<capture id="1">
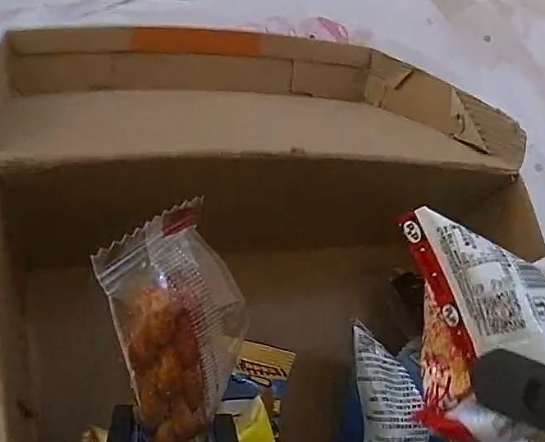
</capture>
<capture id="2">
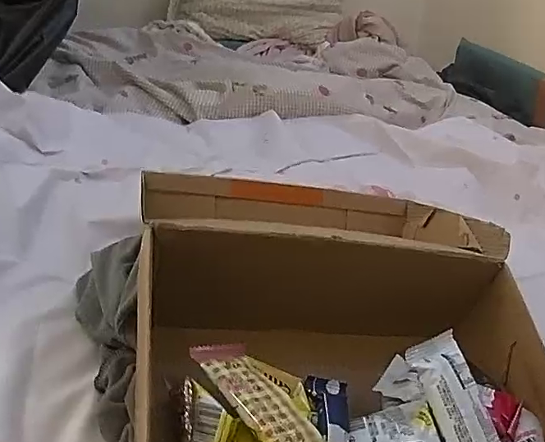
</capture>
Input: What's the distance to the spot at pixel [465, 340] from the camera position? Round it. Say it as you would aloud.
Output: Forty centimetres
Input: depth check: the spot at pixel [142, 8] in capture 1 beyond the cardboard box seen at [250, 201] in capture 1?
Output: Yes
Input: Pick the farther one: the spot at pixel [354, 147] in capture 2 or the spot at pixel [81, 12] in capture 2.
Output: The spot at pixel [81, 12] in capture 2
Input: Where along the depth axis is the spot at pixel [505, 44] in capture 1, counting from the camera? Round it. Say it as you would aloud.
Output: Sixty-five centimetres
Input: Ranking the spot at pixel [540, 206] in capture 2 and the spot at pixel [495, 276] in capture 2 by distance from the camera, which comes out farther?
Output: The spot at pixel [540, 206] in capture 2
